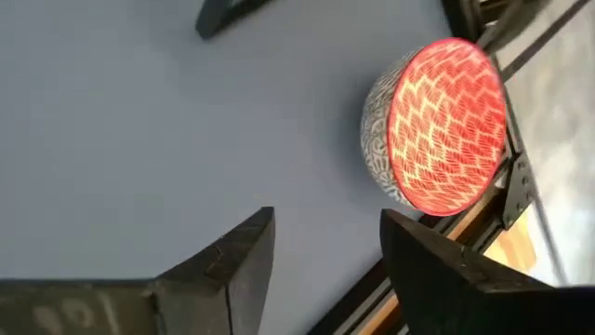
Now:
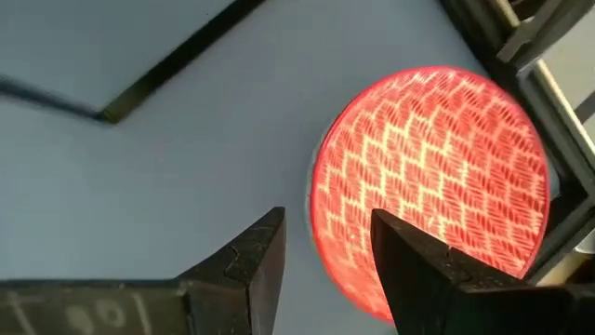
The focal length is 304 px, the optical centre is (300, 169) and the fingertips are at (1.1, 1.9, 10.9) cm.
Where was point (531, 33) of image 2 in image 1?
[494, 34]
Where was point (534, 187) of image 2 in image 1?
[496, 132]
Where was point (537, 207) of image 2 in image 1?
[496, 144]
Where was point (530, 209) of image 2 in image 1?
[491, 146]
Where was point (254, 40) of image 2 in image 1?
out of view
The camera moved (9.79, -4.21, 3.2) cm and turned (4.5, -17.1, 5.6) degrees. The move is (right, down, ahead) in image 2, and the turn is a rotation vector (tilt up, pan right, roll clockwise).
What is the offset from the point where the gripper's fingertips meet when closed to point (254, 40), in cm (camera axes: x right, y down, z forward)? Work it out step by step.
In image 1: out of view, so can't triangulate
Depth ≈ 15.4 cm
Right of the camera = (x − centre x) × depth ÷ focal length = (254 − 300) × 15.4 ÷ 304 = -2.3 cm
Down from the camera = (y − centre y) × depth ÷ focal length = (40 − 169) × 15.4 ÷ 304 = -6.5 cm
From the fingertips = (right, down, depth) − fingertips = (-2.3, -6.5, 15.4) − (1.1, 1.9, 10.9) = (-3.4, -8.4, 4.5) cm
Between the fingers? no
